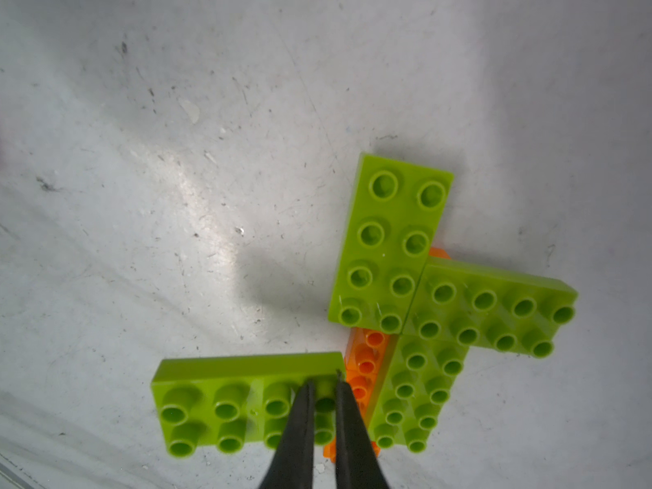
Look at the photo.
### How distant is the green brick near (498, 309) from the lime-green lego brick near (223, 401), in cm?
Around 10.5 centimeters.

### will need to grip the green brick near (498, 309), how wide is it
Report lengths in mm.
Somewhere near 32 millimeters.

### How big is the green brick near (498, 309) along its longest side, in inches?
Roughly 2.4 inches at its longest.

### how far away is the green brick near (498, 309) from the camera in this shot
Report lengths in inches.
Its depth is about 4.2 inches.

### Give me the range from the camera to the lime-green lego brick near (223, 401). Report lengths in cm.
Approximately 8.7 centimeters.

